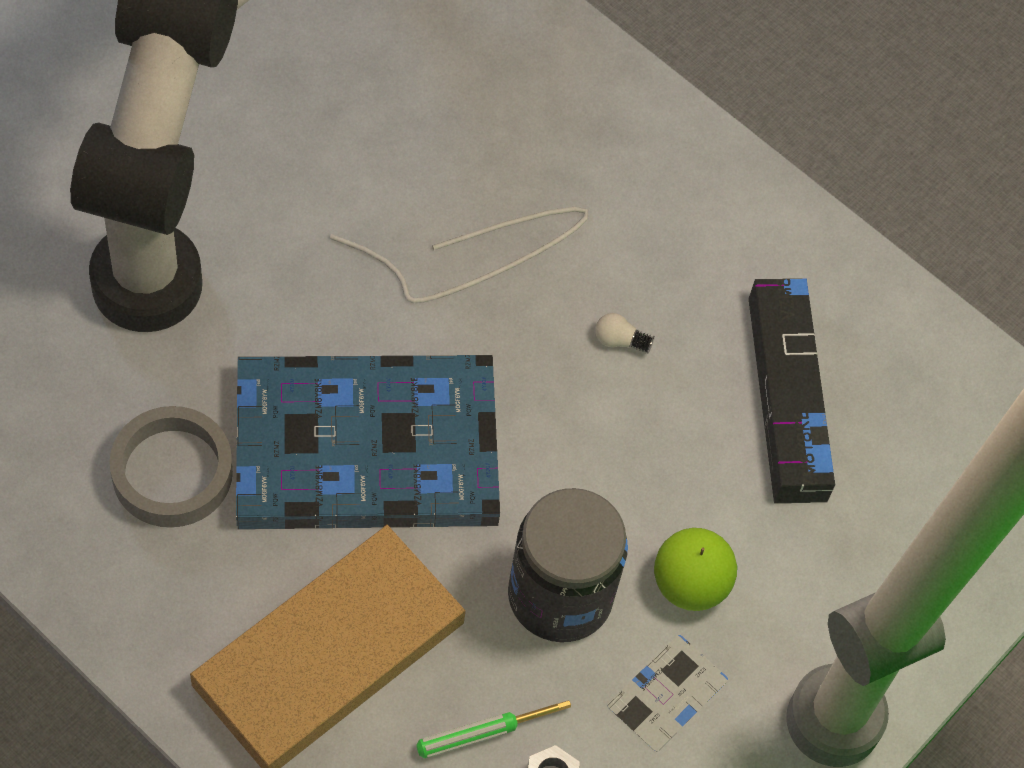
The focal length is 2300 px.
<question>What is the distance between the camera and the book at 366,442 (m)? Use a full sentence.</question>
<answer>Seen from the camera, the book at 366,442 lies at a depth of 1.86 m.</answer>
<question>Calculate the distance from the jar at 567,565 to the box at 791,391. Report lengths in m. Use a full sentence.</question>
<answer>Measured point to point, the jar at 567,565 and the box at 791,391 are 0.29 m apart.</answer>
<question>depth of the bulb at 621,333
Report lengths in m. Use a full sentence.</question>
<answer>In camera coordinates, the bulb at 621,333 has a depth of 1.93 m.</answer>
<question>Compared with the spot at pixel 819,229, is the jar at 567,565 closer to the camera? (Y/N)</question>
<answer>Y.</answer>
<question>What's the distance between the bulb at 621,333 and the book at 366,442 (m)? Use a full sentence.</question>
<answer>Between the bulb at 621,333 and the book at 366,442, the distance is 0.24 m.</answer>
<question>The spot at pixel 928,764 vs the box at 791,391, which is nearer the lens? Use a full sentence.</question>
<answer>Of the spot at pixel 928,764 and the box at 791,391, the camera is closer to the box at 791,391.</answer>
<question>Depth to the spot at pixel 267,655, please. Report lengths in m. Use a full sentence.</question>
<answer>The distance from the camera to the spot at pixel 267,655 comes out to 1.77 m.</answer>
